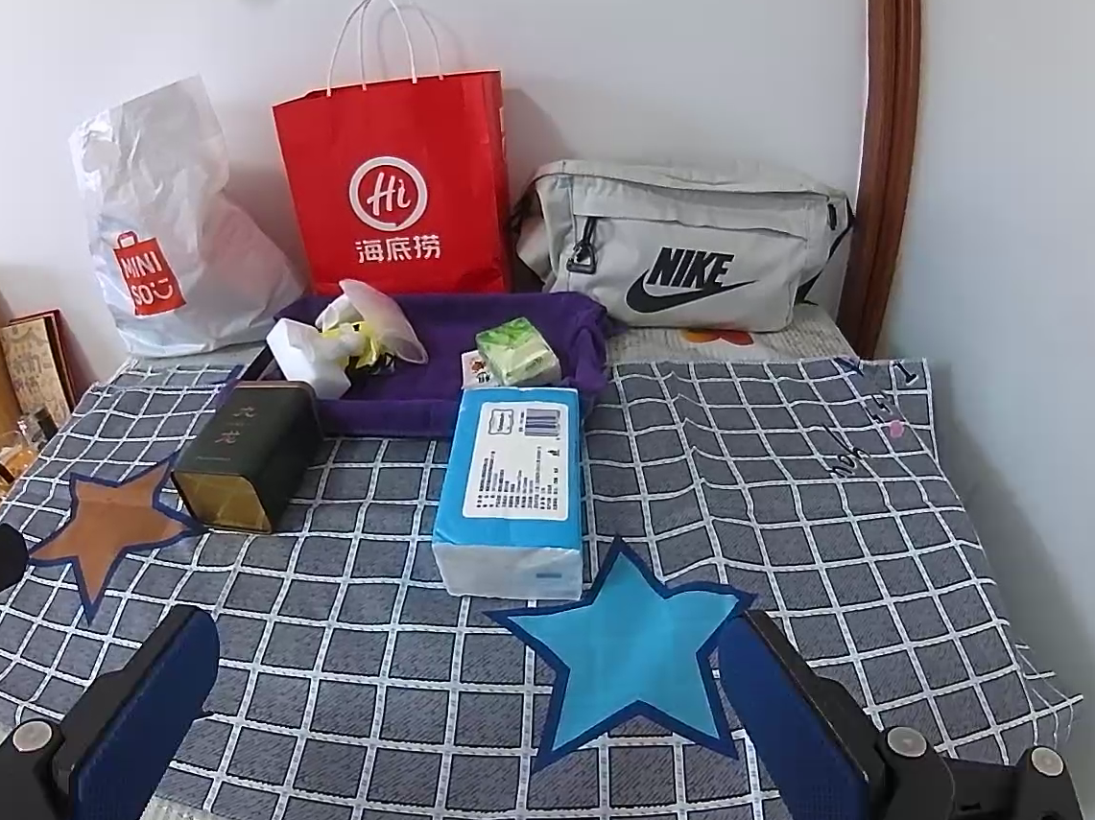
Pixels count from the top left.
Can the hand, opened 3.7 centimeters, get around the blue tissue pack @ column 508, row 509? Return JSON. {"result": false}
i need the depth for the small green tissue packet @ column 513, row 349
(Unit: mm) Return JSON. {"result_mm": 526}
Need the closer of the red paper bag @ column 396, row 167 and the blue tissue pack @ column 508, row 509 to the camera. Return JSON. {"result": "blue tissue pack"}
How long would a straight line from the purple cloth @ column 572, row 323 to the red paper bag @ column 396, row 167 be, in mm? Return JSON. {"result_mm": 244}
